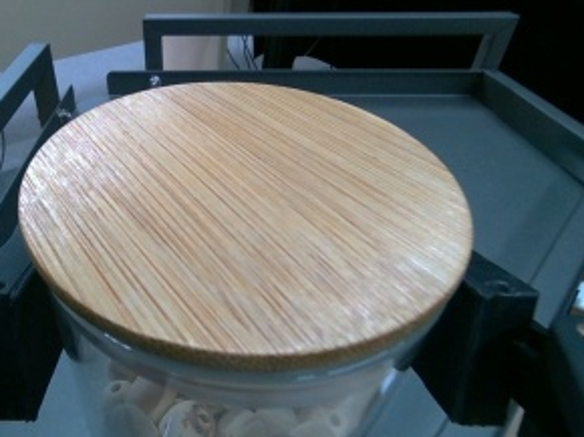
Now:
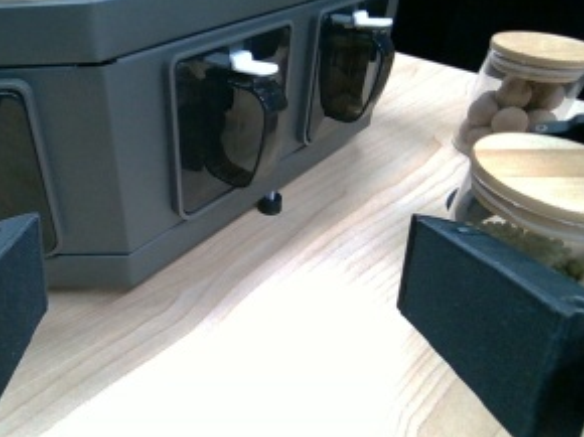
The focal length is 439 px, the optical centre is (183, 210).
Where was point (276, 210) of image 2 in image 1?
out of view
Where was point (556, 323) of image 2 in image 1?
on the gripper
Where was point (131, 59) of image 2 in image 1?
out of view
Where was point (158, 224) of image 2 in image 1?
out of view
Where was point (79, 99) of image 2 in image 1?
out of view
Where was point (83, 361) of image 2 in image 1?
out of view
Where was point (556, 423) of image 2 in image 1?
on the gripper
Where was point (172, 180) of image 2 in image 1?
out of view
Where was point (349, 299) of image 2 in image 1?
out of view
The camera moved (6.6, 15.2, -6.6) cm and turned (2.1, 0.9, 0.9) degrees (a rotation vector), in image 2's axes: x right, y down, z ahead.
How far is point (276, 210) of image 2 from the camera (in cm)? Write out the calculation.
Same point in image 1: out of view, so can't triangulate
Depth by eye ≈ 24.2 cm
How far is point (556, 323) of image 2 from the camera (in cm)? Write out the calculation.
Same point in image 1: it moves with the camera, so can't triangulate
Depth by eye ≈ 5.8 cm
